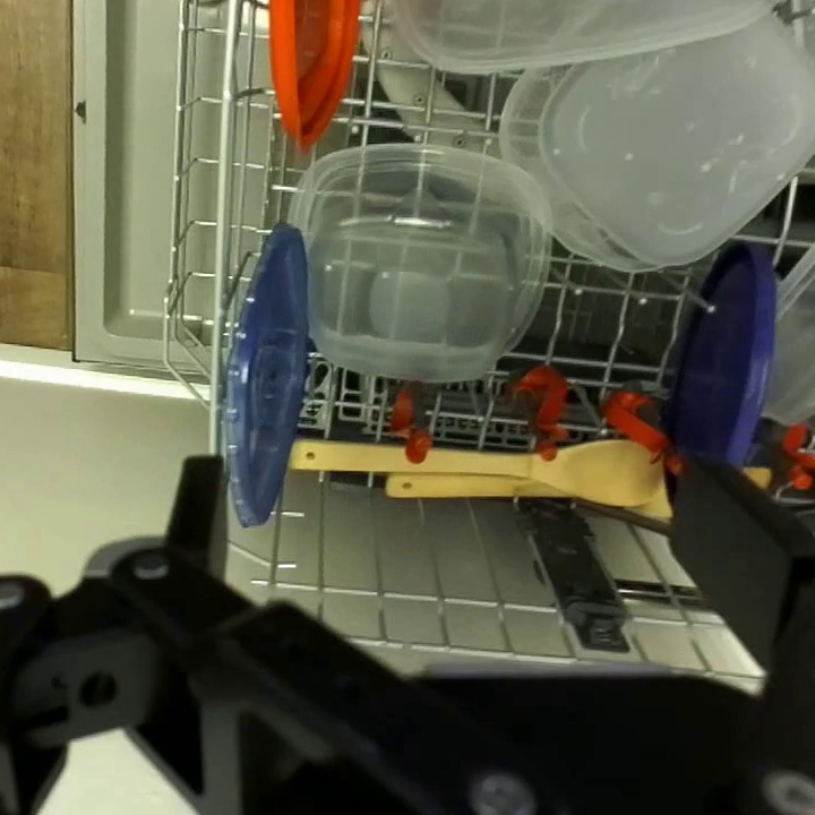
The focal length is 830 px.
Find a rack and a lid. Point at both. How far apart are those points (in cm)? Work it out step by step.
Rack: at (418, 573), depth ≈ 58.8 cm
Lid: at (263, 375), depth ≈ 48.6 cm
Offset across the image ≈ 17.2 cm
Depth offset = 58.8 - 48.6 = 10.2 cm
Distance = sqrt(offset across the image^2 + depth offset^2) = sqrt(17.2^2 + 10.2^2) = 20.0 cm
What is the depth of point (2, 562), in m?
0.76
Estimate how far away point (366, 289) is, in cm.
53.6
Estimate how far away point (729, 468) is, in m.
0.15
